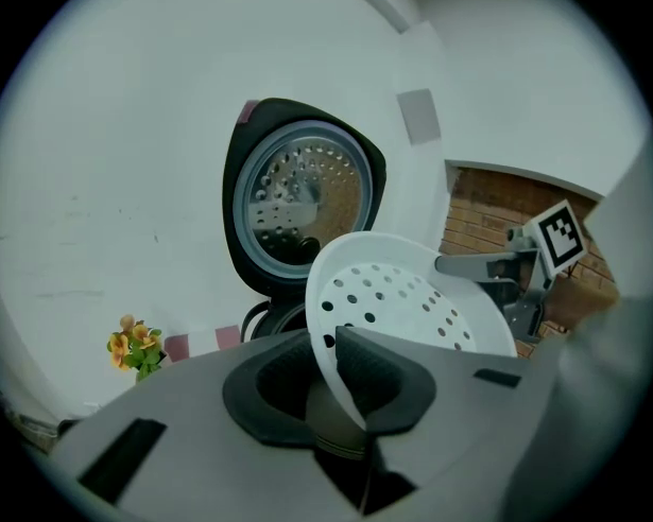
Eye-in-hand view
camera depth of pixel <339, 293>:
15 cm
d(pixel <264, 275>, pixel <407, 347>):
19 cm
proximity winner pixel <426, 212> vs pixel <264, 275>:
Pixel <264, 275>
